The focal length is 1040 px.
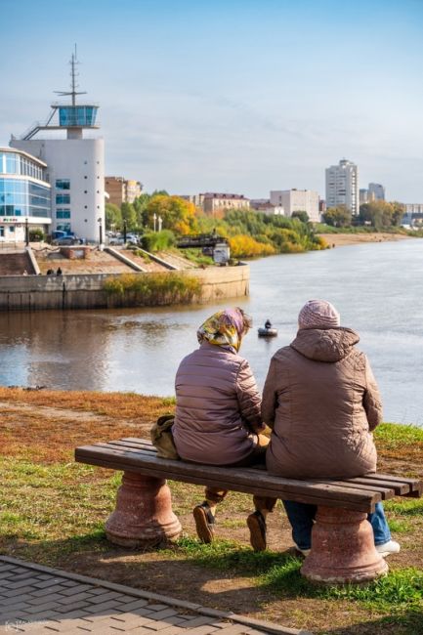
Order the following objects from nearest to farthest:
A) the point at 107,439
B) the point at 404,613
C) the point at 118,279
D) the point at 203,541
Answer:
the point at 404,613 → the point at 203,541 → the point at 107,439 → the point at 118,279

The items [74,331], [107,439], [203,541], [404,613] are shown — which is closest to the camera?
[404,613]

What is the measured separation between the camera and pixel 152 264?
254 ft

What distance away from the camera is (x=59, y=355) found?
4250 centimetres

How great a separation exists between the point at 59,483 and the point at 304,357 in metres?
3.66

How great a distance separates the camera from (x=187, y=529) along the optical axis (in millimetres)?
7895

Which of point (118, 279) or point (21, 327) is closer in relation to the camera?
point (21, 327)

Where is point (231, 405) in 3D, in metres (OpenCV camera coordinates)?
(0.13, 0.60, 6.99)

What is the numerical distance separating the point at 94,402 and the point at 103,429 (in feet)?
10.1

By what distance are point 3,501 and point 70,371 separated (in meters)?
28.3

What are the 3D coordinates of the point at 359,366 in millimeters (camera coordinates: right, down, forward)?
(935, 311, 6535)

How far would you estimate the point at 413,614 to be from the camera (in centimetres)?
569

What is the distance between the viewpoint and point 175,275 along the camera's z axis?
6969 cm

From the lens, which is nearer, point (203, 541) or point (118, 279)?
point (203, 541)

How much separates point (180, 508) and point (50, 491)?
4.14ft

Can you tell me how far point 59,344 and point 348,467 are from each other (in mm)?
41107

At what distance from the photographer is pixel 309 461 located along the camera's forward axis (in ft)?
21.2

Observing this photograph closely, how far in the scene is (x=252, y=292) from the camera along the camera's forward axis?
77062mm

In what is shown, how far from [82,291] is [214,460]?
60422mm

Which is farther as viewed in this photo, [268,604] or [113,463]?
[113,463]

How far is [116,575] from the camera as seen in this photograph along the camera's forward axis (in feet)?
22.0

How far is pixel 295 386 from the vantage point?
6.55m

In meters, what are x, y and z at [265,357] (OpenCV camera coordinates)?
(2.00, 1.48, 38.72)
